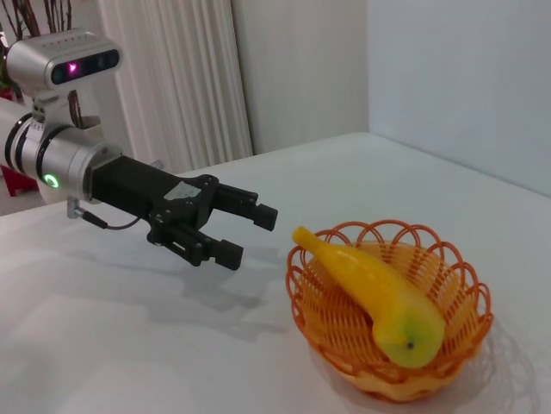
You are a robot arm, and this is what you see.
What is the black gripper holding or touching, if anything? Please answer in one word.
Nothing
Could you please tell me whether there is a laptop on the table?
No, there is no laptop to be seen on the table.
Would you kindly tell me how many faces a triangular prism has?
A triangular prism has five faces.
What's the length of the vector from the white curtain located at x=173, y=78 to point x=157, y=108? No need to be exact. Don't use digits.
nine centimetres
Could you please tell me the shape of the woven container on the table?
It is round, with a scalloped, looped rim.
